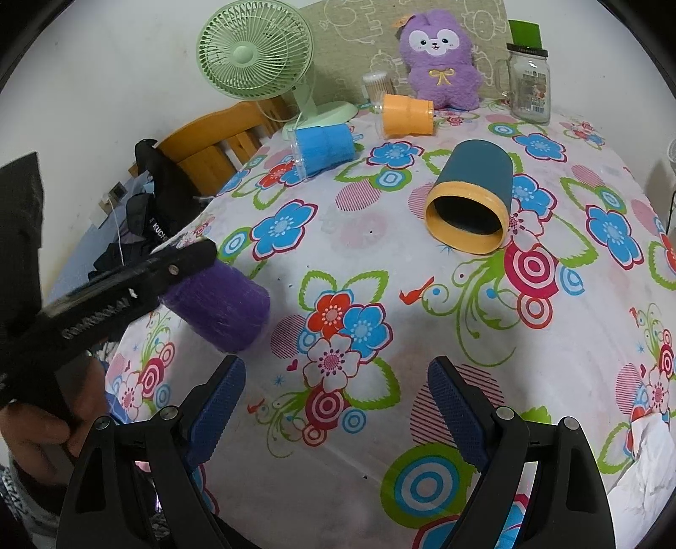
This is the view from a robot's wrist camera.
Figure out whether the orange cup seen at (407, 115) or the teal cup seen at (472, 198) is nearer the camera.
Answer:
The teal cup.
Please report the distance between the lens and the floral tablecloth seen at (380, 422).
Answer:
Around 5.6 inches.
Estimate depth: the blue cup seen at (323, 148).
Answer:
Around 11.6 inches.
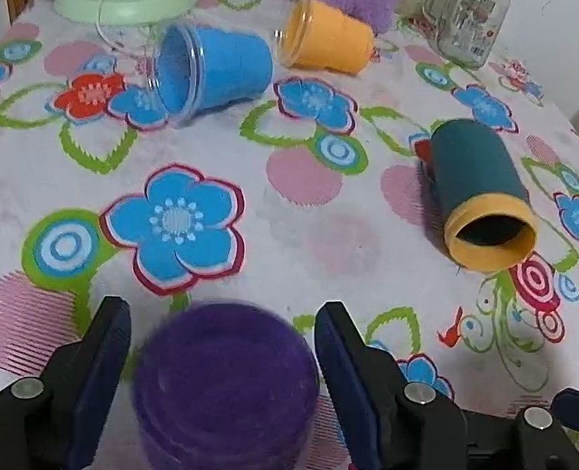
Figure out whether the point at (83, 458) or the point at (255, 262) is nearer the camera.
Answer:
The point at (83, 458).
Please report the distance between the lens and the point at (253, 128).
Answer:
Around 12.4 inches.
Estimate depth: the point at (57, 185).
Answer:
Around 9.5 inches.
